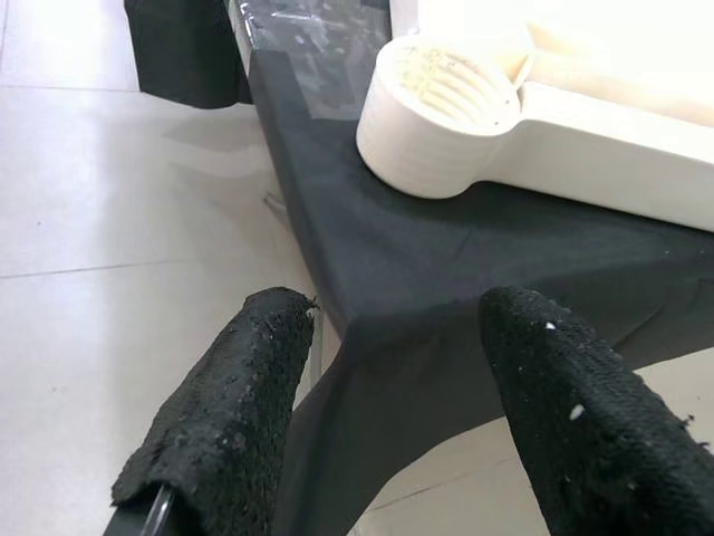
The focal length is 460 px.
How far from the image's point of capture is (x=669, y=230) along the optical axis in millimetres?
218

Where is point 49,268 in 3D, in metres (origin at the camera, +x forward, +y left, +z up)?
(0.811, 0.560, 0.000)

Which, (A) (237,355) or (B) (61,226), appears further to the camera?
(B) (61,226)

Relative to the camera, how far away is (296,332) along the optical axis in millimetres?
85

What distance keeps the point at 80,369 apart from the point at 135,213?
13.04 inches

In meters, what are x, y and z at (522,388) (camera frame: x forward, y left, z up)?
(0.077, -0.028, -0.021)

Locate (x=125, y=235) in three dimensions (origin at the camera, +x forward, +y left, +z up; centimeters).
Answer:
(88.8, 46.2, 6.6)

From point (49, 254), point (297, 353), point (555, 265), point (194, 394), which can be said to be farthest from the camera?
point (49, 254)

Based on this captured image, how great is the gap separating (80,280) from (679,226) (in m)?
0.892

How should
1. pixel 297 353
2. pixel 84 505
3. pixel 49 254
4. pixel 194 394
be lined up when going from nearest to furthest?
pixel 194 394 → pixel 297 353 → pixel 84 505 → pixel 49 254

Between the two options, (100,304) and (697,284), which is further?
(100,304)

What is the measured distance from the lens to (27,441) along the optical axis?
2.150 feet

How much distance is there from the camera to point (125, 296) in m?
0.825

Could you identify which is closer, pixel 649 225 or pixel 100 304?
pixel 649 225

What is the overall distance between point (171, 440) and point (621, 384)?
2.37 inches

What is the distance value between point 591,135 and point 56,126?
112.5 centimetres

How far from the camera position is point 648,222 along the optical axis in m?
0.218

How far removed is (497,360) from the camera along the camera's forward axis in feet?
0.302

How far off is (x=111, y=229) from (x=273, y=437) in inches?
37.31

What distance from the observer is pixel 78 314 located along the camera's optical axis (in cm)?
78.4

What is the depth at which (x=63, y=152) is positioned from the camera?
3.109 ft

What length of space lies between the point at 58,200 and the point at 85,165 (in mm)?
103

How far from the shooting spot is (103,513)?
0.639 meters
